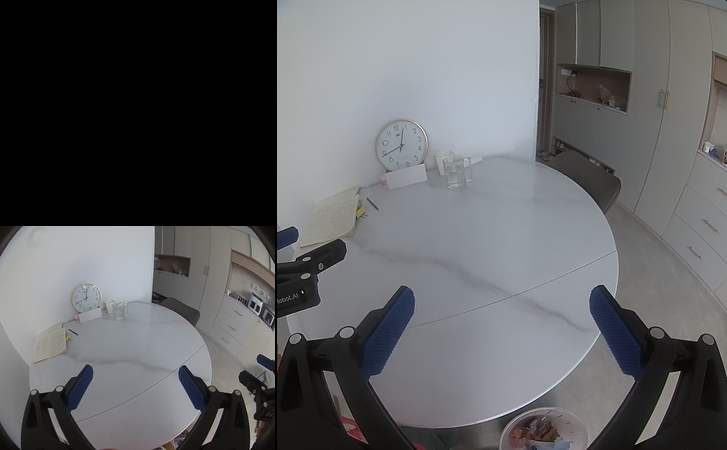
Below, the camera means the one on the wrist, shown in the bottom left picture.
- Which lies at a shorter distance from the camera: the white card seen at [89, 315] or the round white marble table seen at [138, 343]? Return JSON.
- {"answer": "round white marble table"}
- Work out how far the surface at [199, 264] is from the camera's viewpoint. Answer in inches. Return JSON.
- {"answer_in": 52.5}
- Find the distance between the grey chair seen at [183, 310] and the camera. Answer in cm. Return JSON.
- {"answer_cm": 88.5}
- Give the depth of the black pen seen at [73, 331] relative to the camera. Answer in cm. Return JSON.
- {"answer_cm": 69.9}
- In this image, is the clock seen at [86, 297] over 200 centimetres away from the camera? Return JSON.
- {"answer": false}
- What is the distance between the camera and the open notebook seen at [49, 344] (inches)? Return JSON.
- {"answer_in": 21.8}
